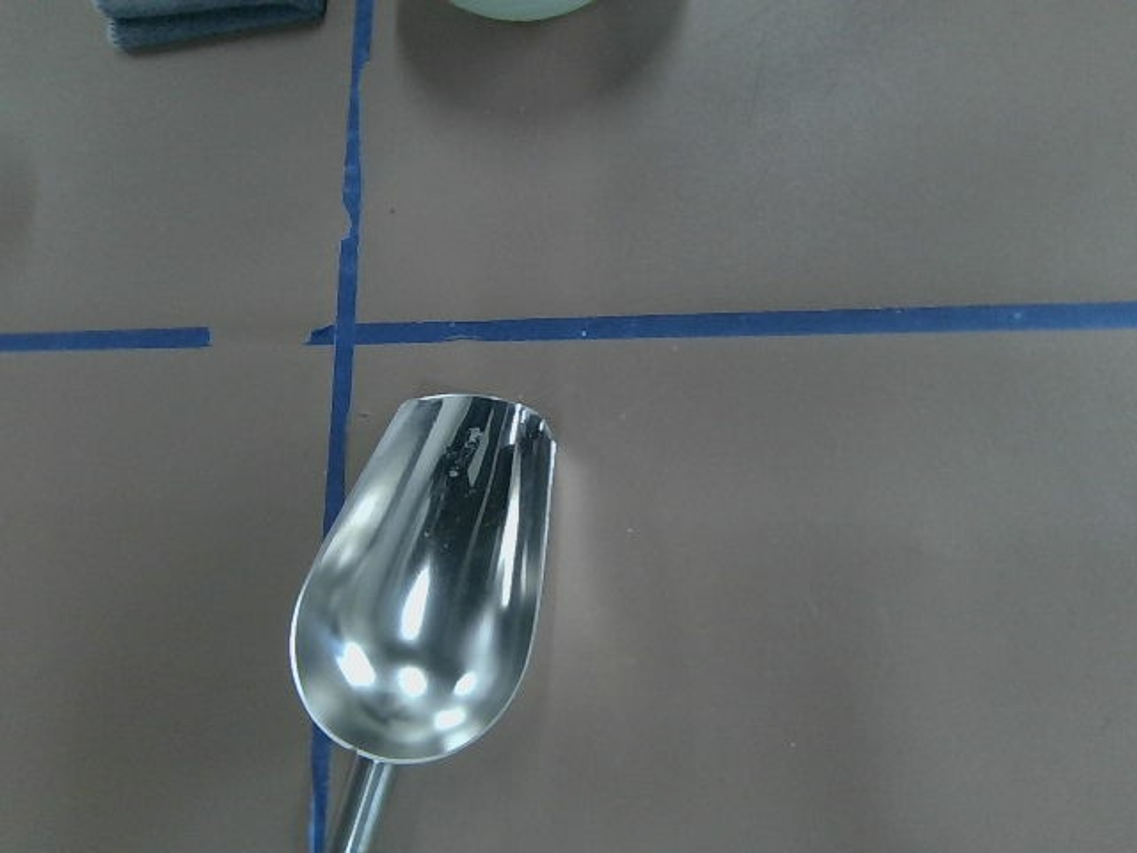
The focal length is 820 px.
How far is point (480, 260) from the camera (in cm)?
36.9
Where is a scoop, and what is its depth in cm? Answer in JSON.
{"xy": [416, 605], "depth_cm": 31.8}
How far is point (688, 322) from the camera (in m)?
0.34
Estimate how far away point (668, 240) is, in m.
0.35
